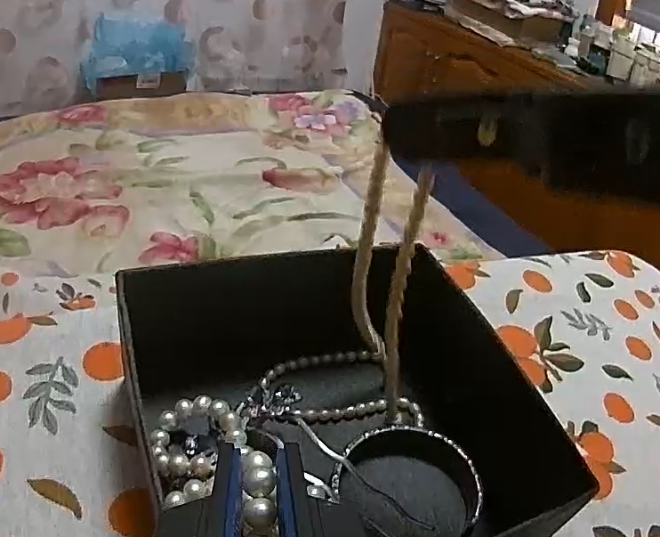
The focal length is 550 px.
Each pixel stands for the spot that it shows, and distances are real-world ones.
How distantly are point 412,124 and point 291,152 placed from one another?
1037 millimetres

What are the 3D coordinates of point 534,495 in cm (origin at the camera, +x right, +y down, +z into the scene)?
(7.4, 7.7, 17.2)

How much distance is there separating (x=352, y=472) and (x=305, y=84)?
2054 millimetres

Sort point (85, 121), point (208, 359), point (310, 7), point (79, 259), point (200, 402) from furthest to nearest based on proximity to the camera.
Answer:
point (310, 7), point (85, 121), point (79, 259), point (208, 359), point (200, 402)

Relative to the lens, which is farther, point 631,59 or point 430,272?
point 631,59

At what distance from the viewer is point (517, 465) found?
7.12 inches

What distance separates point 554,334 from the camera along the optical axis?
0.300 metres

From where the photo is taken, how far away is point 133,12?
1.703 meters

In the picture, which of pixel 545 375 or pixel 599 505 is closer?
pixel 599 505

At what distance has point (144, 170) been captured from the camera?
0.992 metres

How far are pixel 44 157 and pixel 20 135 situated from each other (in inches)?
5.40

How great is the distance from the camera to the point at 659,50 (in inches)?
57.70

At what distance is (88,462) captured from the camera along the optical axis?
0.587 ft

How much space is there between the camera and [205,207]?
90.5 cm

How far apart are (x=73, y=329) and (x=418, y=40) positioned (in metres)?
2.017

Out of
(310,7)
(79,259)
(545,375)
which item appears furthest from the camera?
(310,7)

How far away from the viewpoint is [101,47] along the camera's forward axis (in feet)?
5.441

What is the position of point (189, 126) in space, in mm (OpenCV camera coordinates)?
(-308, -324, 1171)

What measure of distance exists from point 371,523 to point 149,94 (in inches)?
67.35

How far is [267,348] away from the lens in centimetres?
22.5

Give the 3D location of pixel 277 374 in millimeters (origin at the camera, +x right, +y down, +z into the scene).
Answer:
(-22, 45, 228)

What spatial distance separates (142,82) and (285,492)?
1774 mm

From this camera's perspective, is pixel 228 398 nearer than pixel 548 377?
Yes
